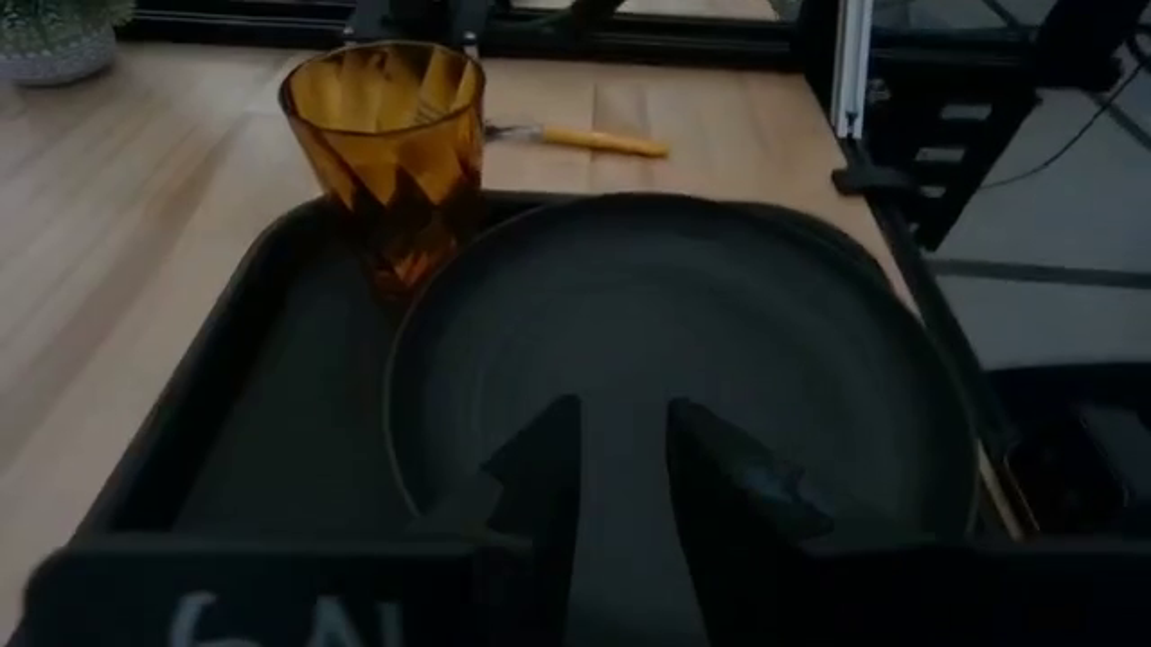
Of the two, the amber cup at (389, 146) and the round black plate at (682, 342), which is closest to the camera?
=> amber cup
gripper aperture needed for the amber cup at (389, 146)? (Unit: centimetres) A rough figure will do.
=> 8
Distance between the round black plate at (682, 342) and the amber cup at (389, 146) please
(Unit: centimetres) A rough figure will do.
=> 17
